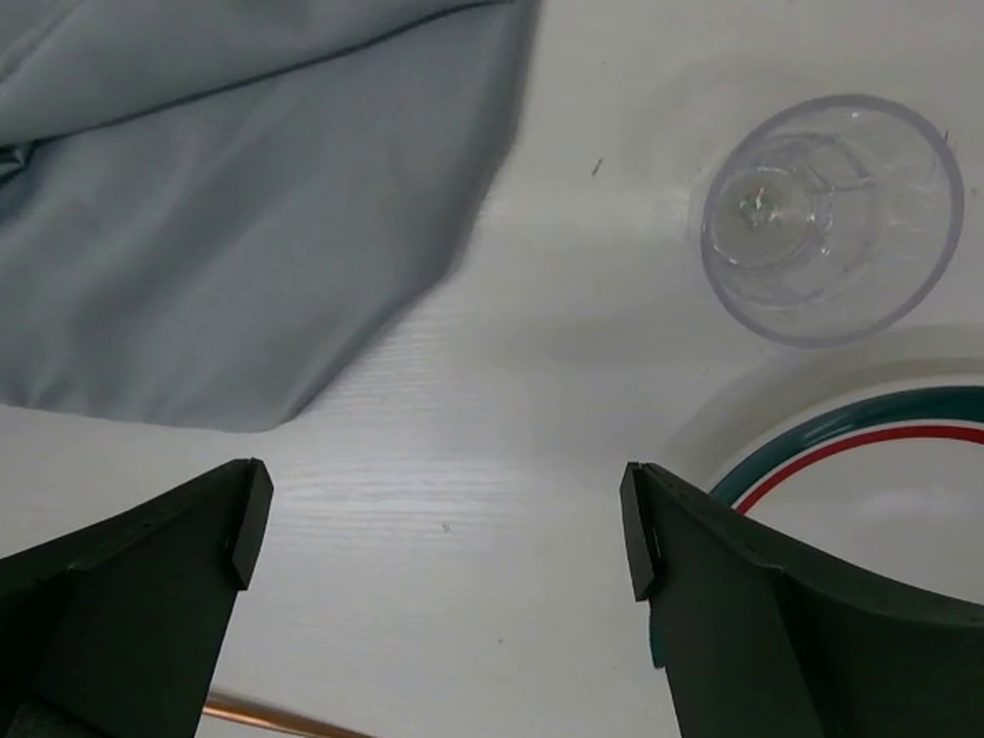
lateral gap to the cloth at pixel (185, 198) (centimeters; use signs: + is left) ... 11
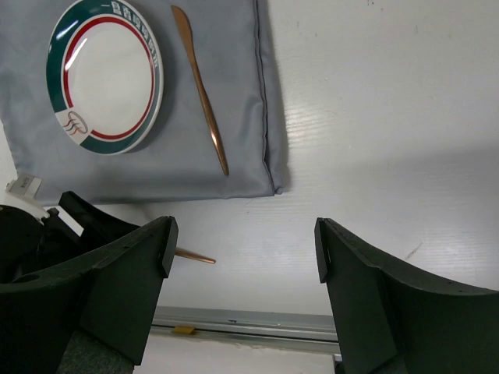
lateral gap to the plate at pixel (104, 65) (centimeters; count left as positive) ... 20
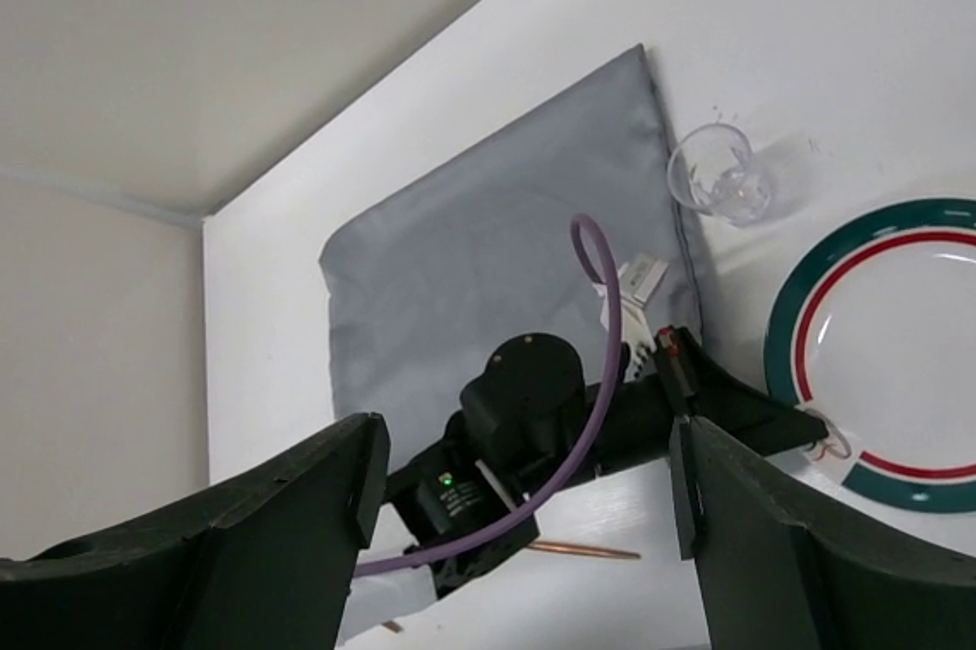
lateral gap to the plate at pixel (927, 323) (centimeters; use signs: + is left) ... -25
